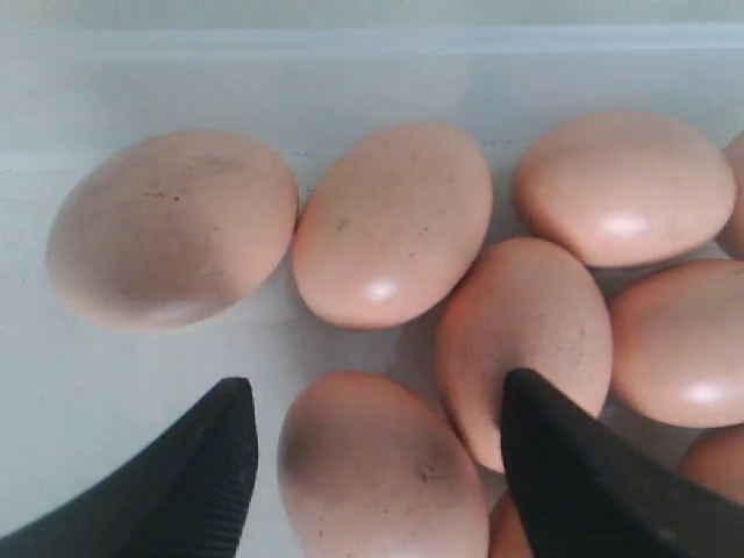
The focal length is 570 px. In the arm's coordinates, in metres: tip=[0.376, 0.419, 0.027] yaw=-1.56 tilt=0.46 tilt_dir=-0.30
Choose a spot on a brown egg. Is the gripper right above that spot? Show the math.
Brown egg: at (179, 226)
Where the gripper would land: (377, 417)
Offset right in the picture ≈ -0.042 m
Offset up in the picture ≈ 0.039 m
Picture right, in the arm's axes = (cos(yaw), sin(yaw)) = (cos(-1.56), sin(-1.56)) = (0.011, -1.000)
Picture up, in the arm's axes = (-sin(yaw), cos(yaw)) = (1.000, 0.011)
Move = offset right · picture right + offset up · picture up = -0.042 · (0.011, -1.000) + 0.039 · (1.000, 0.011) = (0.039, 0.042) m
Target = tip + move = (0.376, 0.419) + (0.039, 0.042) = (0.415, 0.461) m
Distance to move = √(0.039² + 0.042²) = 0.057 m
Lined up (within 0.02 m)? 0.057 ≥ 0.02, so no
